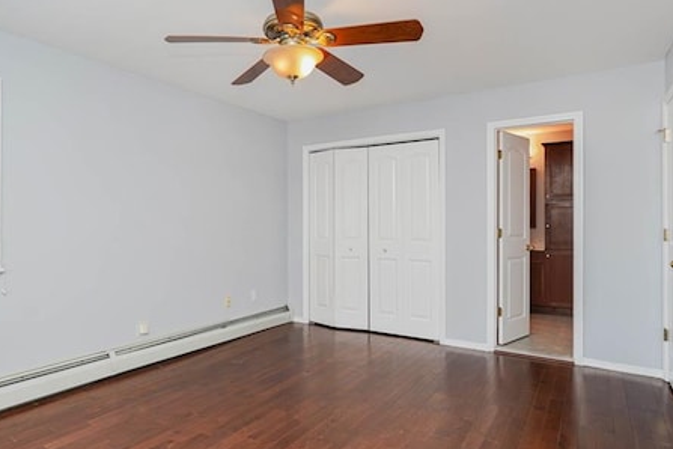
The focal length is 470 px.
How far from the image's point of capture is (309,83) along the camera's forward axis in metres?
4.29

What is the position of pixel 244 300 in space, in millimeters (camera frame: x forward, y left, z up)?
(5154, 1031, -840)

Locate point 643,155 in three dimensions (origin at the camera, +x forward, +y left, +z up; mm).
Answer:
(4132, -2431, 553)

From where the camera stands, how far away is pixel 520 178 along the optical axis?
16.8 feet

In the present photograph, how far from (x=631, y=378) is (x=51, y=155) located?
475 centimetres

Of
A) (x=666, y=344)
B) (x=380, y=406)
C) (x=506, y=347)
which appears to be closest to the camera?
(x=380, y=406)

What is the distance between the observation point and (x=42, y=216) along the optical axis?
125 inches

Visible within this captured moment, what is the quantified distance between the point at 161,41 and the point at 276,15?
136cm

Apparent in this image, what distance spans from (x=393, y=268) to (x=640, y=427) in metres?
2.60

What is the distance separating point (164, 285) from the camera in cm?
416

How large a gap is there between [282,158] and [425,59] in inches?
97.7

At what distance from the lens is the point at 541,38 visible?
3466mm

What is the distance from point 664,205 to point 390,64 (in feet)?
7.83

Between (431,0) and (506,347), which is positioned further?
(506,347)

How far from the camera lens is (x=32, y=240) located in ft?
10.2

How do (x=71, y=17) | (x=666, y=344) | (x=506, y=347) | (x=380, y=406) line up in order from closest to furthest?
(x=71, y=17), (x=380, y=406), (x=666, y=344), (x=506, y=347)

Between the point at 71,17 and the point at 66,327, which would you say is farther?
the point at 66,327

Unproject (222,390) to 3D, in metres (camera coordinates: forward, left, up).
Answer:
(3.43, 0.86, -1.23)

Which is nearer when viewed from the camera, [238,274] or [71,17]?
[71,17]

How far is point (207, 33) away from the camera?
120 inches

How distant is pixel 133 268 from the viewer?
3858mm

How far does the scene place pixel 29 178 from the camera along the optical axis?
3.07 m

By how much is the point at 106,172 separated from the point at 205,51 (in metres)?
1.26
